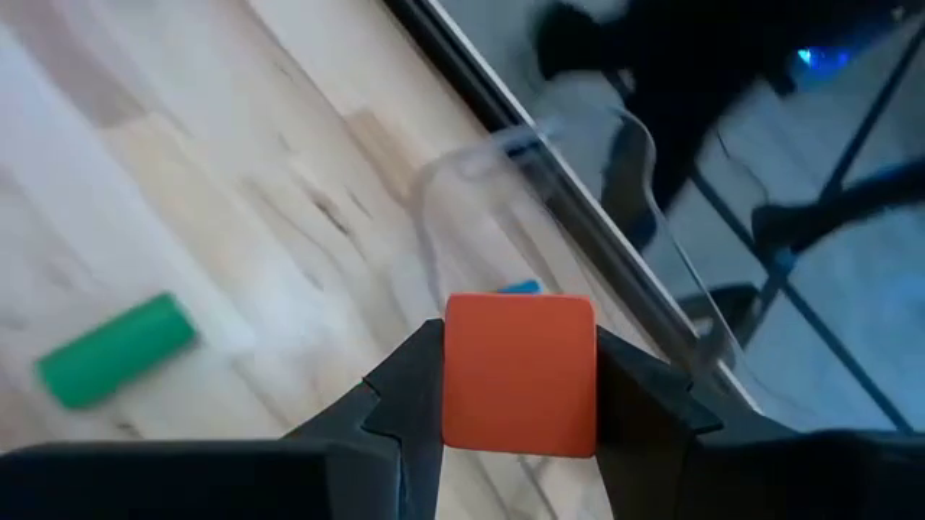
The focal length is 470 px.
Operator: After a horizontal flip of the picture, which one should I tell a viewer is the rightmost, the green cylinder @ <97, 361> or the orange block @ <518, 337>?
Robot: the green cylinder
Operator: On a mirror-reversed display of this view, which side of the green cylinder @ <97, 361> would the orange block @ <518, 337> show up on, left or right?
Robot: left
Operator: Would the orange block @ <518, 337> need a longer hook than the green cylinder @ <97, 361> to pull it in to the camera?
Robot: no
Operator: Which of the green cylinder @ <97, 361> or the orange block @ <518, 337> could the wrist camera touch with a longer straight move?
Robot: the green cylinder
